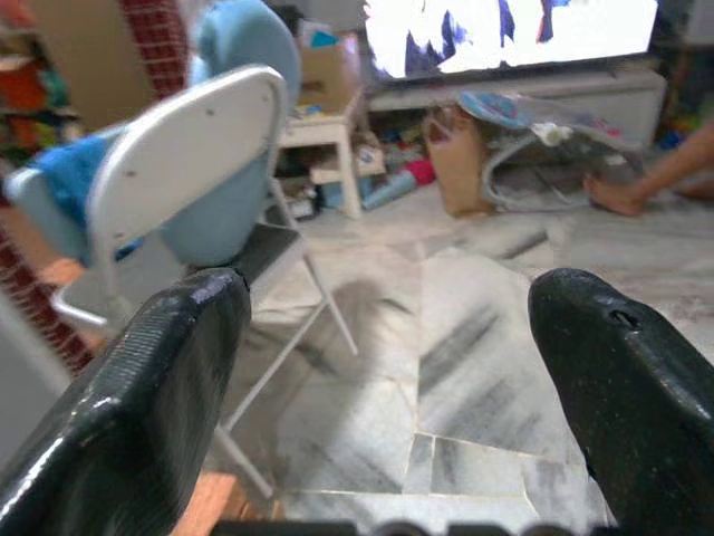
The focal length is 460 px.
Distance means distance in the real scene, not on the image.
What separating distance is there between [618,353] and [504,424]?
0.982 meters

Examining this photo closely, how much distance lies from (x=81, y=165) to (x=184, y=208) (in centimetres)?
29.2

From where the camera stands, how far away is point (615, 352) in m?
0.071

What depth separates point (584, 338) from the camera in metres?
0.079

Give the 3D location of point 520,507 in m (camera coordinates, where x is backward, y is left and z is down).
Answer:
(-0.824, -0.293, 0.438)

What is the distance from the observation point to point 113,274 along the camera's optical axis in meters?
0.638

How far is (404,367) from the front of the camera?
1126 millimetres

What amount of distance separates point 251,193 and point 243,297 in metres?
0.822

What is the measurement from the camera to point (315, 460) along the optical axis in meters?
0.953

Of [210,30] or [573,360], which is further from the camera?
[210,30]

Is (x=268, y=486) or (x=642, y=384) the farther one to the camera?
(x=268, y=486)

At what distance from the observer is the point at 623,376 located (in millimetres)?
69

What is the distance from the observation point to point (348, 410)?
1.045 m

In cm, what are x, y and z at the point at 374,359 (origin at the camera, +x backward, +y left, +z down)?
(-116.4, -3.8, 23.5)

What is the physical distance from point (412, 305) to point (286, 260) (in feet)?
1.691

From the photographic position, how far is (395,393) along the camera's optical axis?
1.065m

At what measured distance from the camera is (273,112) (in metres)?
0.838

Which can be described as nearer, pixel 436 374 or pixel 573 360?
pixel 573 360

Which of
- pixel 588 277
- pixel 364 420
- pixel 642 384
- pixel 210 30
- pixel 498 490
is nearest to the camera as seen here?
pixel 642 384

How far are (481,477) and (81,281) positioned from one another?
869 millimetres

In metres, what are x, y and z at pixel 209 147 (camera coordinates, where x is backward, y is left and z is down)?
(-0.686, 0.226, -0.179)

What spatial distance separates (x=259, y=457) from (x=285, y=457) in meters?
0.057

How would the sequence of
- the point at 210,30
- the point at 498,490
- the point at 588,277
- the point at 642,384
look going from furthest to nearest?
the point at 498,490 → the point at 210,30 → the point at 588,277 → the point at 642,384
